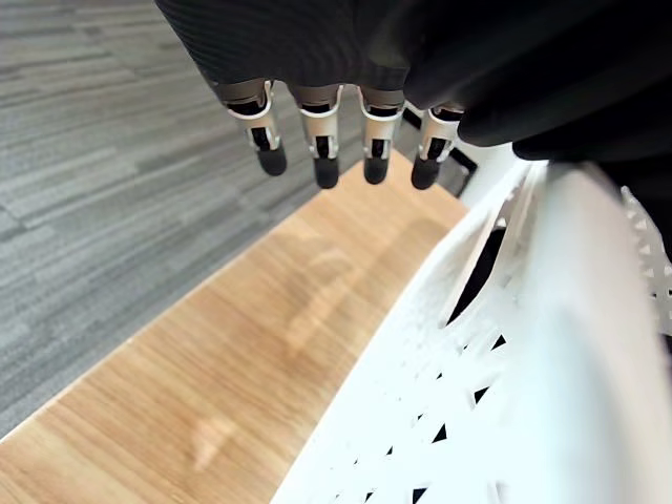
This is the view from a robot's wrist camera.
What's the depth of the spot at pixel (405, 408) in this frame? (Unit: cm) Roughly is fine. 9 cm
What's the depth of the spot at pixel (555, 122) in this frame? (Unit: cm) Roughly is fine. 6 cm
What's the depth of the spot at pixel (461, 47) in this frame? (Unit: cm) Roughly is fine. 5 cm
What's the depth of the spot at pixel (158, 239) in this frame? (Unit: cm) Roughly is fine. 62 cm
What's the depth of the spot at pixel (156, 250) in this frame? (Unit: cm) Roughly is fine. 61 cm
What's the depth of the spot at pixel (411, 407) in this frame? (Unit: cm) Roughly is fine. 8 cm
